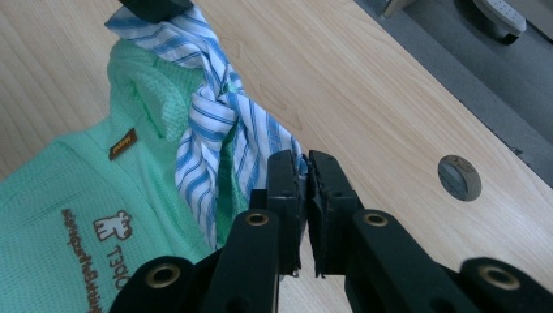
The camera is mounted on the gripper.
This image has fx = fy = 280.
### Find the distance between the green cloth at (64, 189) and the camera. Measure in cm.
20.3 centimetres

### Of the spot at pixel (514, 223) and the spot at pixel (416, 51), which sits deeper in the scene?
The spot at pixel (416, 51)

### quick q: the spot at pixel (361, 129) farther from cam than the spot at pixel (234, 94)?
Yes

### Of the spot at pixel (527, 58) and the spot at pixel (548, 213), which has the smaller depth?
The spot at pixel (548, 213)

